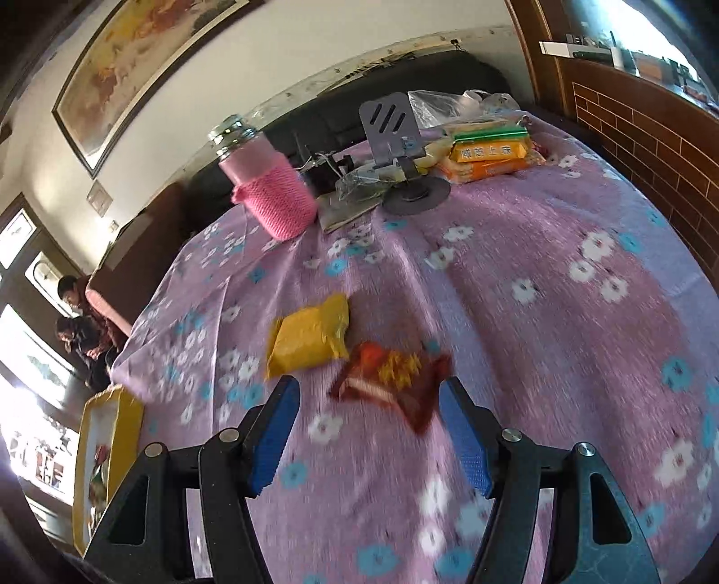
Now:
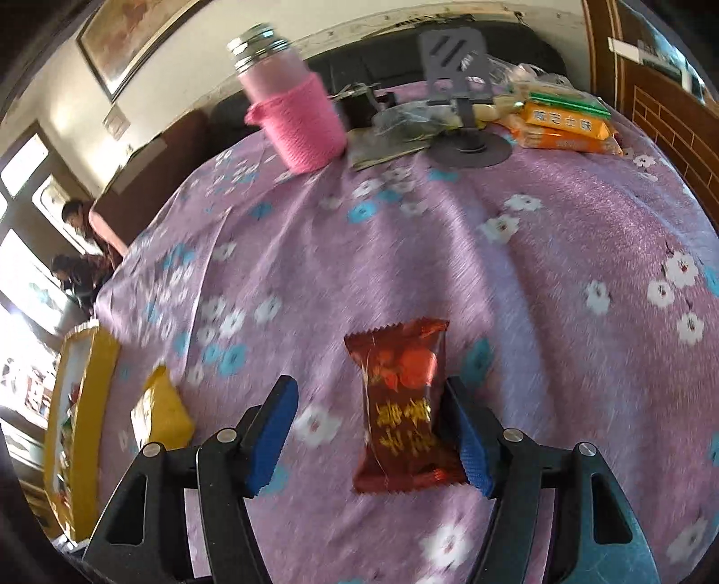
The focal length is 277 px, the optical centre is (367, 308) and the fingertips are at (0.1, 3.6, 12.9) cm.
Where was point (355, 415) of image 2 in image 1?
[352, 413]
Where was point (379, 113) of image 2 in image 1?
[340, 179]
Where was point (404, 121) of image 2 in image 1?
[359, 184]
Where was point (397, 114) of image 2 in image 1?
[353, 179]
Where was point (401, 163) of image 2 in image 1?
[363, 221]
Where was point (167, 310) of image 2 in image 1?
[187, 368]
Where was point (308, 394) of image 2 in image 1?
[315, 406]
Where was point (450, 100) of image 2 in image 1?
[392, 160]
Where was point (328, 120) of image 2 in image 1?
[299, 192]
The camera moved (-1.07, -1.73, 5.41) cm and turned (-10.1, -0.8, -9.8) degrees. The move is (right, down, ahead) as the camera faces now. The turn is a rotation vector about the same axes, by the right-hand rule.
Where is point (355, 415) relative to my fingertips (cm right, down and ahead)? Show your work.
Match in image 1: (352, 413)
Lens distortion: small
Without the rotation = (352, 413) rotated by (10.1, 0.8, 9.8) degrees = (344, 357)
Parallax in y = 357 - 415 = -58 px
Pixels from centre = 357 - 308 = 49 px
Depth = (focal length * move down - pixels from centre * move ahead) / parallax = (277 * (-1.73) - 49 * 5.41) / (-58) = (-479.21 - 265.09) / (-58) = -744.3 / (-58) = 12.8 cm
Right of the camera: about -0.6 cm
Down from the camera: about 5.2 cm
Offset = (right, down, depth) - fingertips = (-0.6, 5.2, 12.8) - (0.1, 3.6, 12.9) = (-0.7, 1.6, -0.1) cm
Between the fingers? maybe
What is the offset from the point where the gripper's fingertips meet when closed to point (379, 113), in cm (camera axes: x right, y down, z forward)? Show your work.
Match in image 1: (340, 179)
Lens distortion: too large to triangulate
Estimated depth: about 23.4 cm
Right of the camera: about 1.3 cm
Down from the camera: about -20.1 cm
Offset = (right, down, depth) - fingertips = (1.3, -20.1, 23.4) - (0.1, 3.6, 12.9) = (1.2, -23.7, 10.5) cm
Between the fingers? no
